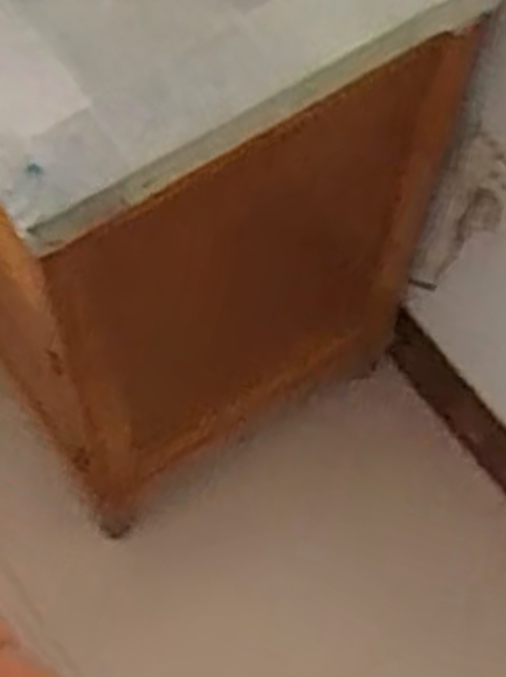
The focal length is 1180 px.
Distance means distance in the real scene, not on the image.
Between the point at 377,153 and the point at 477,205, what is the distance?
11.1 cm

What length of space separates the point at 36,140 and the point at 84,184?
52 millimetres

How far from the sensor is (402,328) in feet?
4.645

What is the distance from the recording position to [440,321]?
1.374 metres

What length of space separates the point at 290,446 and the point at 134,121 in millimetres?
832

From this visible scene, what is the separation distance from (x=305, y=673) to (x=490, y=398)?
458mm

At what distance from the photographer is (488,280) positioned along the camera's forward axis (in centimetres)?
130.2

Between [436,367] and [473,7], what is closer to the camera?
[473,7]

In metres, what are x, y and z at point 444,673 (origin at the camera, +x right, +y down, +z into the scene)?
(0.245, 0.427, 1.479)

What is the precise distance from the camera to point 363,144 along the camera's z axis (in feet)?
3.424

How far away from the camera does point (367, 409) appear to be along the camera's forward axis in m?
1.497

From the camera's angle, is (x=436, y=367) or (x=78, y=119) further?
(x=436, y=367)

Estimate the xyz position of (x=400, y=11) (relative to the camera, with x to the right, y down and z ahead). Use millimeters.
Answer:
(100, -220, 830)

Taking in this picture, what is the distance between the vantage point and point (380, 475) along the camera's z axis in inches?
59.48

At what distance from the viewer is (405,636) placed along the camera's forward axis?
150.2 cm

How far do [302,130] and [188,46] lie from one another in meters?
0.251

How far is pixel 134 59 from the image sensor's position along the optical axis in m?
0.824

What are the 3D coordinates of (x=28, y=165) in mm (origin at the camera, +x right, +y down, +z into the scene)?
(-147, -112, 784)

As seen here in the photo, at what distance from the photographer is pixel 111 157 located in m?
0.774

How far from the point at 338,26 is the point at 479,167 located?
0.283m
